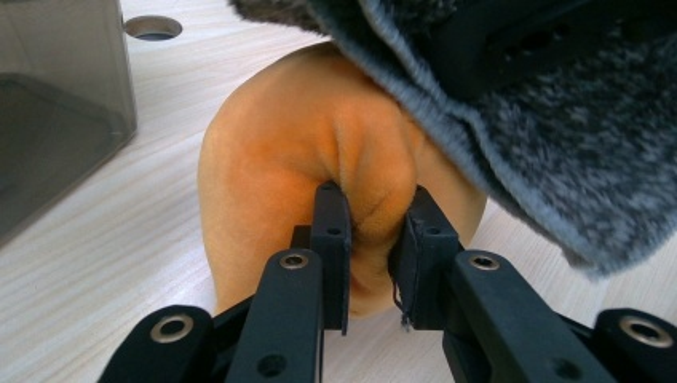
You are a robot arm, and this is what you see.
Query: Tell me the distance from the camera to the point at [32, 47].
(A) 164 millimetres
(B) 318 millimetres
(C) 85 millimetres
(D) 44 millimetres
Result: A
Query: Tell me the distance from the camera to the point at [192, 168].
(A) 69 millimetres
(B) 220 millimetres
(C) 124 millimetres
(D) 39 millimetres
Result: B
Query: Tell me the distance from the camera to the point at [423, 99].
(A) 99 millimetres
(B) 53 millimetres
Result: A
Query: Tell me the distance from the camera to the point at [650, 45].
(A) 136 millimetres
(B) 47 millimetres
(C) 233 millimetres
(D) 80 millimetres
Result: D
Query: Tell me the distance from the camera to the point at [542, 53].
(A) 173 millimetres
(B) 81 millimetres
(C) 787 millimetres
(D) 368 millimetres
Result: B
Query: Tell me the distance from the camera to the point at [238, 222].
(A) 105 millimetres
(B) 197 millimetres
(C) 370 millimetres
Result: A
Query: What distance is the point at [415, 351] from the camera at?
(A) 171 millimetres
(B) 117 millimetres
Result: A
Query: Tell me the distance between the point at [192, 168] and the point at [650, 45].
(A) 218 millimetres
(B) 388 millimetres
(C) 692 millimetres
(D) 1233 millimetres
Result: A
